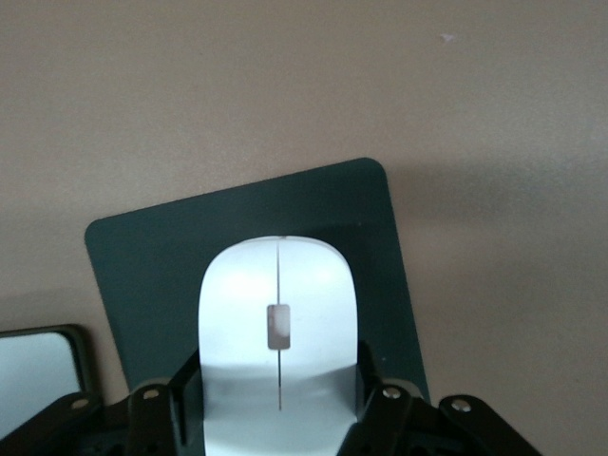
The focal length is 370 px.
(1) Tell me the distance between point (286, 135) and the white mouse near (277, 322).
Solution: Roughly 10.1 cm in a straight line.
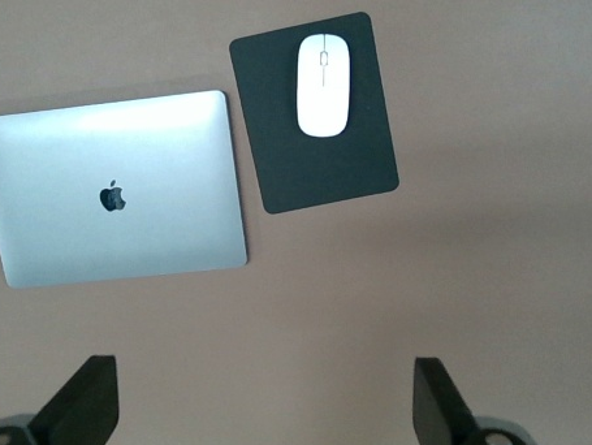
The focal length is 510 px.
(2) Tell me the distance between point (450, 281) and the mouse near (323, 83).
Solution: Roughly 29.1 cm in a straight line.
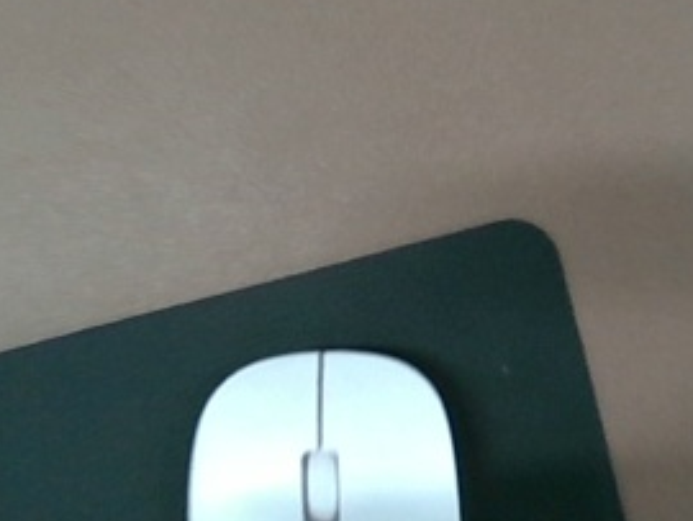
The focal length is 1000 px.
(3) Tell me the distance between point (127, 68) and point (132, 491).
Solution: Roughly 9.7 cm in a straight line.
